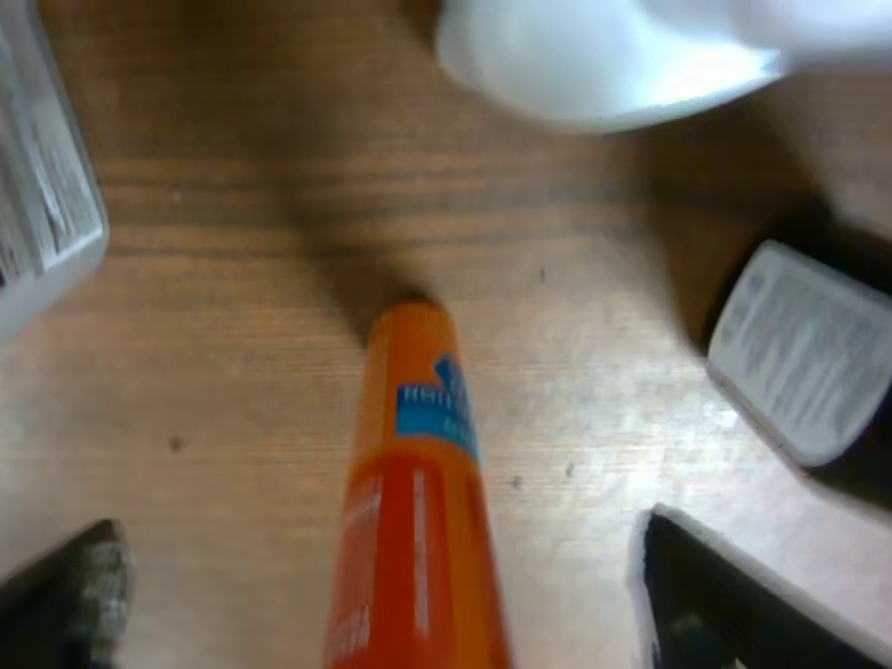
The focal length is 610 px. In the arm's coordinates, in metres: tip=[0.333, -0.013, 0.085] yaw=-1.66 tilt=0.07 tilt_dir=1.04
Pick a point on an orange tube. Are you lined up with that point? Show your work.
Orange tube: at (409, 485)
Where the gripper would land: (357, 554)
Offset right in the image ≈ 0.008 m
Offset up in the image ≈ 0.007 m
Image right, in the arm's axes = (cos(yaw), sin(yaw)) = (cos(-1.66), sin(-1.66)) = (-0.089, -0.996)
Image up, in the arm's axes = (-sin(yaw), cos(yaw)) = (0.996, -0.089)
Move = offset right × image right + offset up × image up = 0.008 × (-0.089, -0.996) + 0.007 × (0.996, -0.089) = (0.006, -0.009) m
Goal = tip + move = (0.333, -0.013) + (0.006, -0.009) = (0.339, -0.022) m
Distance to move = √(0.006² + (-0.009)²) = 0.011 m
Lined up (within 0.02 m)? 0.011 < 0.02, so yes
